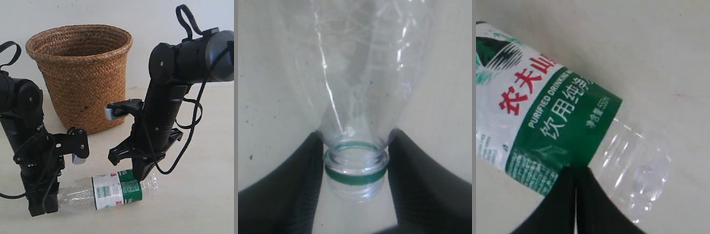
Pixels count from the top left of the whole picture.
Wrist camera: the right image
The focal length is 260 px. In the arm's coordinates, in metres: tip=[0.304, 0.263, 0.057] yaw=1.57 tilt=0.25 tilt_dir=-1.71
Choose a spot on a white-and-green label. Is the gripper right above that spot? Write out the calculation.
White-and-green label: at (518, 106)
Where the gripper would land: (599, 136)
Error right in the image: about -0.032 m
Error up in the image: about 0.033 m
Image right, in the arm's axes = (cos(yaw), sin(yaw)) = (cos(1.57), sin(1.57)) = (0.001, 1.000)
Image up, in the arm's axes = (-sin(yaw), cos(yaw)) = (-1.000, 0.001)
Move = error right * image right + error up * image up = -0.032 * (0.001, 1.000) + 0.033 * (-1.000, 0.001) = (-0.033, -0.032) m
Target = tip + move = (0.304, 0.263) + (-0.033, -0.032) = (0.271, 0.231) m
Length of the move = sqrt((-0.033)^2 + (-0.032)^2) = 0.046 m
Lined up (within 0.02 m)? 0.046 >= 0.02, so no
